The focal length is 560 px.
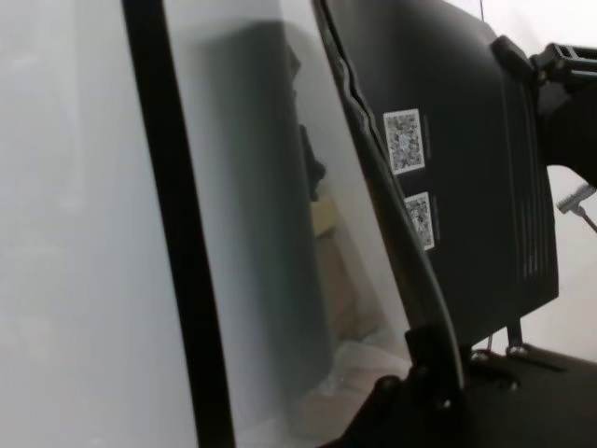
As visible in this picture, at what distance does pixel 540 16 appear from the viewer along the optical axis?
1.558m

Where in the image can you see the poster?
(404, 142)
